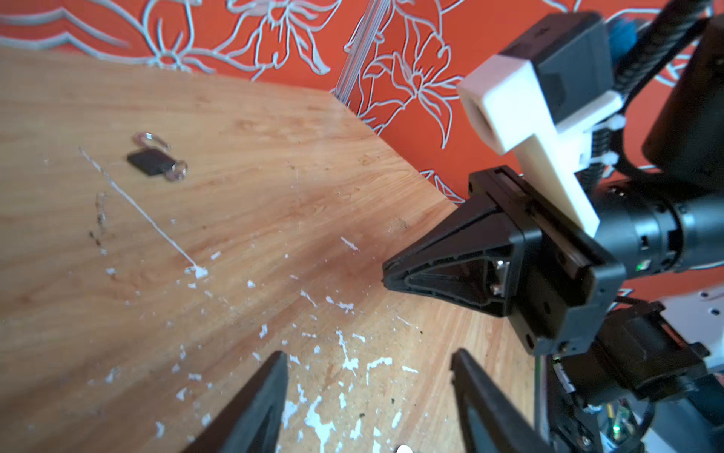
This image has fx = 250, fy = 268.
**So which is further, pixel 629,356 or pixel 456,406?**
Pixel 629,356.

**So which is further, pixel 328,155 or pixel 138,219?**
Pixel 328,155.

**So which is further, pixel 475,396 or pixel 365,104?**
Pixel 365,104.

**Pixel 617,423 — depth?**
35.2 centimetres.

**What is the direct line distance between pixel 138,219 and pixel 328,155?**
30.9 centimetres.

